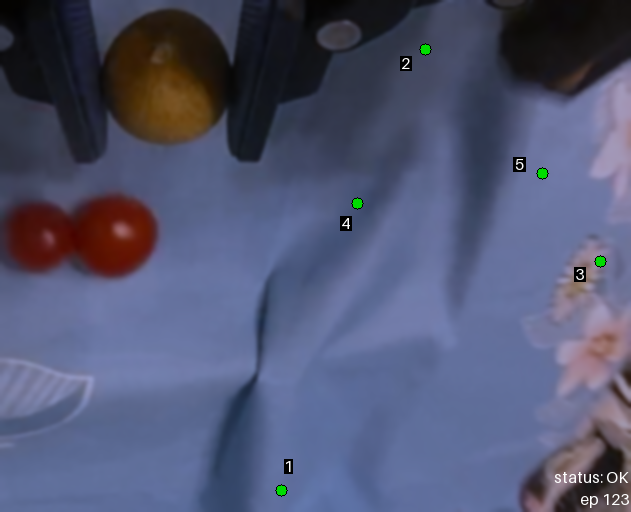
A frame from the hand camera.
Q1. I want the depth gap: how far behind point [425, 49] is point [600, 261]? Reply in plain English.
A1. About 162 millimeters.

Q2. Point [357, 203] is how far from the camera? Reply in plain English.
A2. About 258 millimeters from the camera.

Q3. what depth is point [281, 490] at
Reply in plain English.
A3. Roughly 299 millimeters.

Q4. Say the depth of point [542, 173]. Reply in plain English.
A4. It's about 323 millimeters away.

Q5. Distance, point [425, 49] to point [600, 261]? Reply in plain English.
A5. Looks like 248 millimeters.

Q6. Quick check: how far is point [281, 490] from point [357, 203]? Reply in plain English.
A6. The distance is about 159 millimeters.

